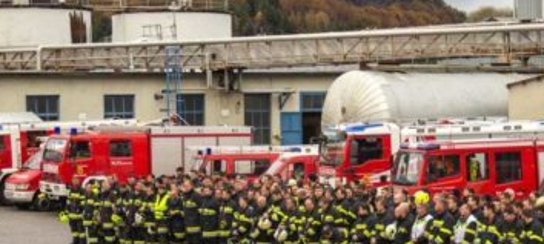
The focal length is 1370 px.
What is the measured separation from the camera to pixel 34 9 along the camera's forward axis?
62.2m

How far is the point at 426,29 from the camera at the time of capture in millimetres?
43264

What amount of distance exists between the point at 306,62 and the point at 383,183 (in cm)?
1762

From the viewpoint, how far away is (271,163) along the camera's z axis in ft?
110

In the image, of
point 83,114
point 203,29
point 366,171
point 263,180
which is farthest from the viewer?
point 203,29

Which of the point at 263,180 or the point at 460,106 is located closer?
the point at 263,180

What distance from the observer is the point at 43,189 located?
116ft

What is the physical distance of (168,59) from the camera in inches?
1989

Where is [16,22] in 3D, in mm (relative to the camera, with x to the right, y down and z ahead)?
(-11387, -4442, 61850)

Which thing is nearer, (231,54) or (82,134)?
(82,134)

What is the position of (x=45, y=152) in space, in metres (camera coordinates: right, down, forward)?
(-5.83, 0.79, 35.59)

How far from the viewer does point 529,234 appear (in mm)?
18008

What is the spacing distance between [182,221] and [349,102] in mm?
13364

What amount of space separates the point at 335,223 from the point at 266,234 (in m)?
1.95

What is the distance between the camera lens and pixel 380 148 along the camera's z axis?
3056cm

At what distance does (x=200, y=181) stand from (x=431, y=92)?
13.8 m

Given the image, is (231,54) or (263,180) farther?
(231,54)

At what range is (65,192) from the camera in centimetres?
3447

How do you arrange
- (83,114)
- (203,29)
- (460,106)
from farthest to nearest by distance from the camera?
(203,29)
(83,114)
(460,106)

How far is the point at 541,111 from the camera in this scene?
1456 inches

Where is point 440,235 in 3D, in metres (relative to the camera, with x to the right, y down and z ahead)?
(2.39, 1.62, 19.41)

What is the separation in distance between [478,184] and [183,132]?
1112 cm

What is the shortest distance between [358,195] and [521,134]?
901 cm
